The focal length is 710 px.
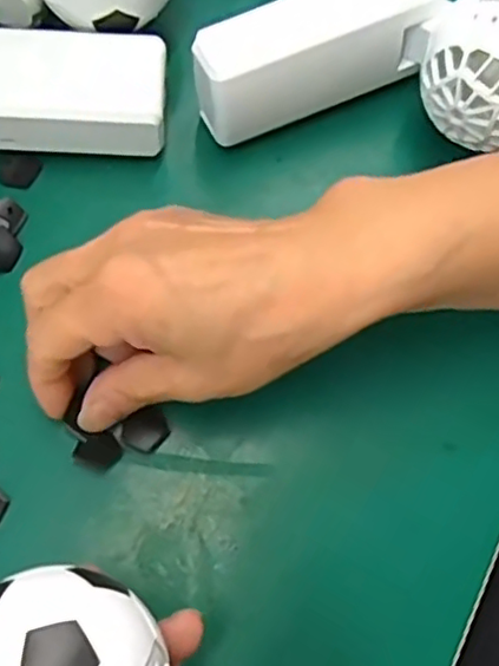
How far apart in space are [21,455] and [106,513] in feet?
0.141

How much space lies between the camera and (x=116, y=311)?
235mm

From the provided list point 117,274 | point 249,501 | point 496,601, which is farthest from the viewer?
point 496,601

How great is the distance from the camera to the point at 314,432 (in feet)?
0.955

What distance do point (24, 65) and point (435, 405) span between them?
222 millimetres

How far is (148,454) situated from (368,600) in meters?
0.105

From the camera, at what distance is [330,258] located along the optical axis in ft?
0.793

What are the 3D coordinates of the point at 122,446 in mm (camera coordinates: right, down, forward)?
(-52, 47, 287)

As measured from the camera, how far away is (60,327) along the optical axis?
0.245 m

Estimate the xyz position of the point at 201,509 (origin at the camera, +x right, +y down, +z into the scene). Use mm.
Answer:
(-19, 71, 279)

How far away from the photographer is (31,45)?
0.316 metres

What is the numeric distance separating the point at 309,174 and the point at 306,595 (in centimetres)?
18.6

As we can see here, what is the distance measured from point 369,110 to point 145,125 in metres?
0.104

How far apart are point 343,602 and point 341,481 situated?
0.048 m

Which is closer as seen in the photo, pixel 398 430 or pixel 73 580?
pixel 73 580

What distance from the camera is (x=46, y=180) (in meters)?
0.330

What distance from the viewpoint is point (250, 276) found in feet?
0.780

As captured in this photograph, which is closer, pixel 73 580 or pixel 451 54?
pixel 73 580

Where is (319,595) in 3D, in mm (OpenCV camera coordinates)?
(28, 104, 273)

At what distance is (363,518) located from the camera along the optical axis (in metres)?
0.285

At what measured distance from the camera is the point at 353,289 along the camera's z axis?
23.9cm

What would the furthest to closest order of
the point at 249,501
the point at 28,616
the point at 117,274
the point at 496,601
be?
1. the point at 496,601
2. the point at 249,501
3. the point at 117,274
4. the point at 28,616

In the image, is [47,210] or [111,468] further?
[47,210]
